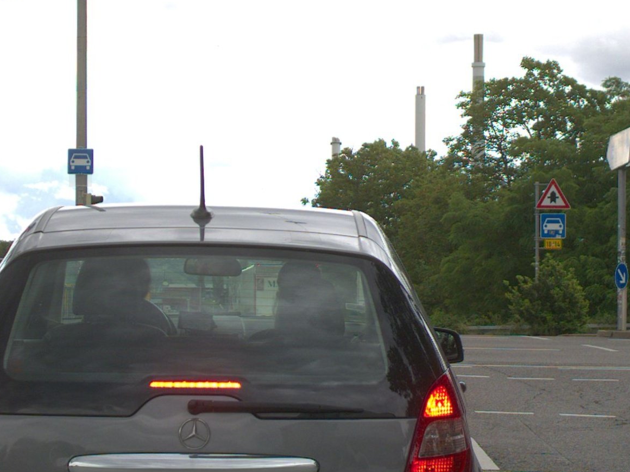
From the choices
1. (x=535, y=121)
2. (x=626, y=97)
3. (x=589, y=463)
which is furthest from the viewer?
(x=535, y=121)

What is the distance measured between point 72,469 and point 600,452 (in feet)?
27.6

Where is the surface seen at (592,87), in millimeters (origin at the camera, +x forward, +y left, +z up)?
(74010, -11034, 5869)

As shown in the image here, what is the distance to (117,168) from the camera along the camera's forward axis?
43.4 meters

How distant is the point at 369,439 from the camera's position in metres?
5.13

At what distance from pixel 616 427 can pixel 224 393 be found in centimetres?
996

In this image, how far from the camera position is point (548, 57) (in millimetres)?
75803

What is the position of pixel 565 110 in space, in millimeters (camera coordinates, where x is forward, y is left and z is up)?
(71753, -9645, 4796)

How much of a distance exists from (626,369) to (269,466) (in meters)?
16.6

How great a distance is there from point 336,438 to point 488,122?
6916cm

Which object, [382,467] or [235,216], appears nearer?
[382,467]

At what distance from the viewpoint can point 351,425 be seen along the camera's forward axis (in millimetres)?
5088

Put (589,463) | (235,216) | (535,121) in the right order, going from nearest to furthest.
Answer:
1. (235,216)
2. (589,463)
3. (535,121)

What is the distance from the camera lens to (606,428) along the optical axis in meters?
14.9

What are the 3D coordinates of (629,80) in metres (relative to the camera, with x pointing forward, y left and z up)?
(61.26, -10.34, 5.10)

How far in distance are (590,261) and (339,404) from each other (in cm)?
5092

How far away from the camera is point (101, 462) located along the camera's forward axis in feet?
16.6

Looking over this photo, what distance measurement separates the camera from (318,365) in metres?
5.57

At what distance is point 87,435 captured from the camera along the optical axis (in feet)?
16.7

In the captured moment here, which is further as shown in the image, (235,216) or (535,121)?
(535,121)

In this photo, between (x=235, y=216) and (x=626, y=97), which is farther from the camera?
(x=626, y=97)

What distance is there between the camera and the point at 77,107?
1706 inches

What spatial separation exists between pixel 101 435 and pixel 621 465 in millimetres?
7686
